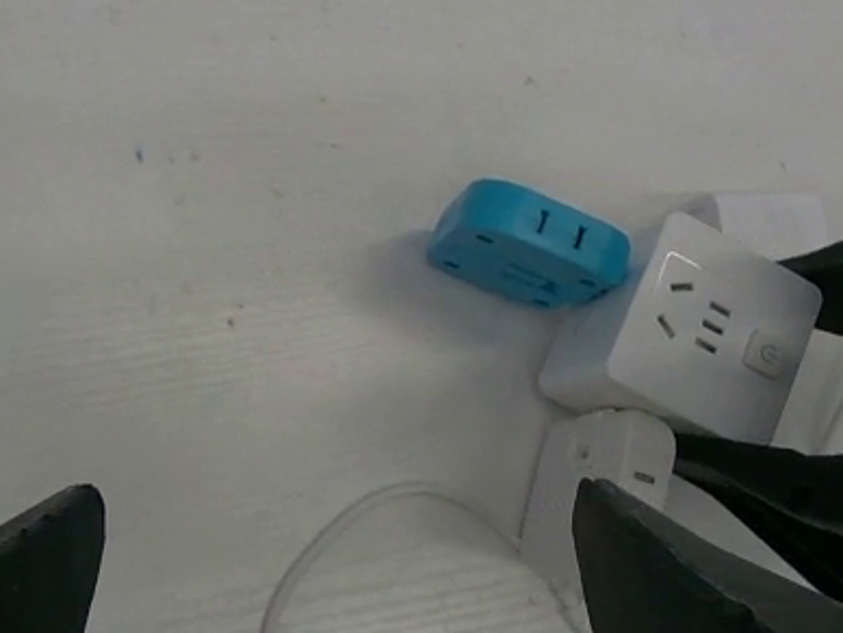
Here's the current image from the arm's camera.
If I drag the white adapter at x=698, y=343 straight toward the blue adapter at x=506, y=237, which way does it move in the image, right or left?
Left.
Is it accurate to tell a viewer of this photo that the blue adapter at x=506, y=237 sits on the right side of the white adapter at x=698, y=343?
No.
